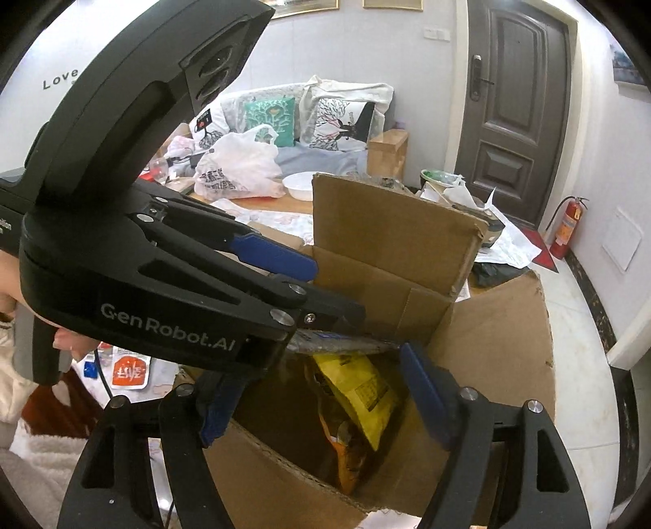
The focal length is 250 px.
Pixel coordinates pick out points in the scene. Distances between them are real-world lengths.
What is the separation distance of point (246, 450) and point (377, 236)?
167 millimetres

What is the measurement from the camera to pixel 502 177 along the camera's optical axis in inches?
59.42

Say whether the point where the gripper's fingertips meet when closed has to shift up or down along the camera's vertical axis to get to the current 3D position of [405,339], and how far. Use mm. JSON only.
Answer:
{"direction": "down", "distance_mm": 23}

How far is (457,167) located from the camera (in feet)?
5.338

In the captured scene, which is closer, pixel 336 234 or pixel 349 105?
pixel 336 234

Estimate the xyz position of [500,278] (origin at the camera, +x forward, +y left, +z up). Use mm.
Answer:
(347, -296, -2)

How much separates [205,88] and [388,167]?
3.437 feet

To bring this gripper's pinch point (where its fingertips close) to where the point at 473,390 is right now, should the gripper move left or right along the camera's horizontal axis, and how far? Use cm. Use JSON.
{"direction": "right", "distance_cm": 5.3}

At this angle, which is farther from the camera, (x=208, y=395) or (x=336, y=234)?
(x=336, y=234)

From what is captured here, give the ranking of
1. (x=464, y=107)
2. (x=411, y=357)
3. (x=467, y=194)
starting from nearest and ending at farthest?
(x=411, y=357) → (x=467, y=194) → (x=464, y=107)

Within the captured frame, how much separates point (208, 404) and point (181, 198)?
0.107m

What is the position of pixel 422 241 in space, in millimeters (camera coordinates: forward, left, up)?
(166, -69, 25)

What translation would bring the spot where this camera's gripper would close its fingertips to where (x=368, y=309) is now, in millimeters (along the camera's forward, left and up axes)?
(103, -40, 6)

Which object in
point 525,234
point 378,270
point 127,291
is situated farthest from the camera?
point 525,234

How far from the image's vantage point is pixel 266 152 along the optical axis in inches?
21.75

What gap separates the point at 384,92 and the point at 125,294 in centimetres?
171.4

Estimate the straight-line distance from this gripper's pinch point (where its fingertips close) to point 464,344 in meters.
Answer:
0.085

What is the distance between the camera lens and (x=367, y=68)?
1.230 meters

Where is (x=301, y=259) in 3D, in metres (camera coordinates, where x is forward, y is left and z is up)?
(0.160, 0.015, 0.011)

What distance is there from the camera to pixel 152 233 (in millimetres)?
70

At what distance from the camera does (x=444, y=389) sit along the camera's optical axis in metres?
0.077

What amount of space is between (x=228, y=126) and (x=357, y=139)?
1124mm

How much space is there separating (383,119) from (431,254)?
1.537 meters

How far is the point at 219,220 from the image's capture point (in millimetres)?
130

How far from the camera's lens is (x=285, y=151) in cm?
144.8

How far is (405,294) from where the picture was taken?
0.200 meters
